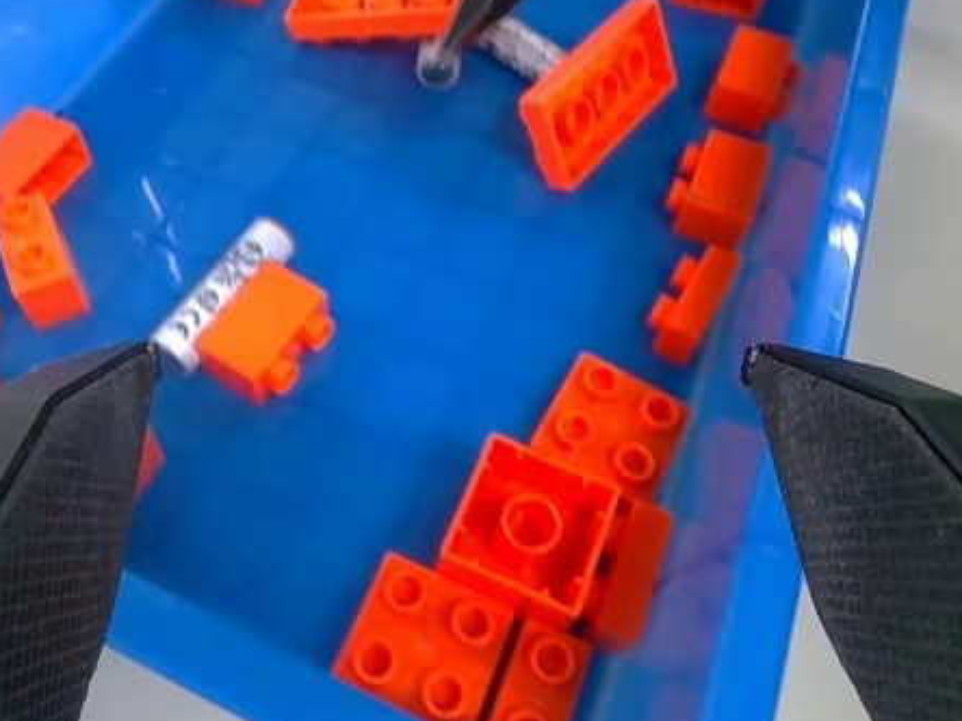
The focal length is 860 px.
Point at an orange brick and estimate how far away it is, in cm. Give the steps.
Location: (594, 89)
Edge pixels: (568, 55), (635, 129)
Size in pixels = √((635 − 568)² + (129 − 55)²) = 100 px
Real size ≈ 3.1 cm
Depth = focal length × real size ÷ size in pixels = 860 × 3.1 ÷ 100 = 26.7 cm
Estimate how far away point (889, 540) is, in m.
0.07
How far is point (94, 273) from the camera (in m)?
0.23
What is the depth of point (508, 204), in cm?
24.8
